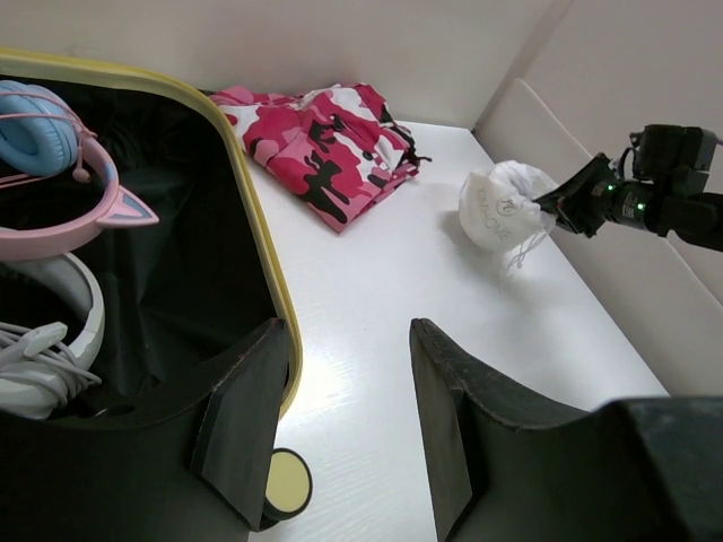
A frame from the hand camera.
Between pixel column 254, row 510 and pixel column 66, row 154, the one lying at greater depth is pixel column 66, row 154.
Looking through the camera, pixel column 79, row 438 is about 4.4 centimeters away.
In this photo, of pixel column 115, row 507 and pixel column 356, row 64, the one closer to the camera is pixel column 115, row 507.
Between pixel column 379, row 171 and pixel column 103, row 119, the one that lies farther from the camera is pixel column 379, row 171.
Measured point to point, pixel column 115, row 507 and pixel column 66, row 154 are 46.4 centimeters apart.
